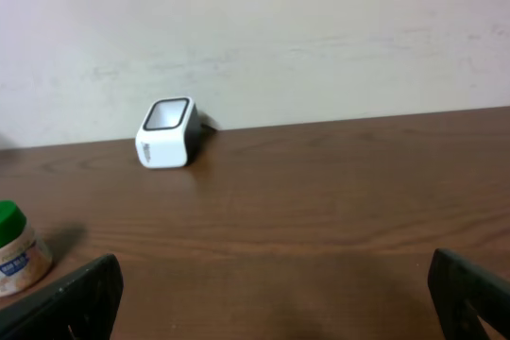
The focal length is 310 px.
the jar depth (from camera) - 304 millimeters
the jar left-right offset - Left by 260 millimeters
